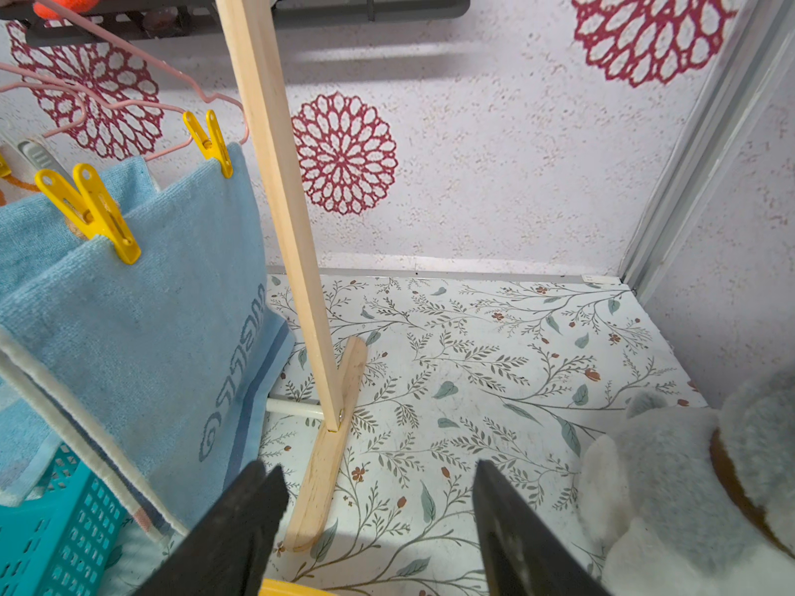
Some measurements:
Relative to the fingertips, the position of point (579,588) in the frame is lower.
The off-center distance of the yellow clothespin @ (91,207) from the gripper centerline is 15.5cm left.
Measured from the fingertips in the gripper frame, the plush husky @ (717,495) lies 19.8cm right, 9.6cm down and 6.2cm forward.
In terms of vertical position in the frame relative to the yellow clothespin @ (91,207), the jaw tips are further down.
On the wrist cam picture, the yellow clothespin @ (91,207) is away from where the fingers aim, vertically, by 4.5cm up.
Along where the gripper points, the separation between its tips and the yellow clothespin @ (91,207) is 11.9cm.
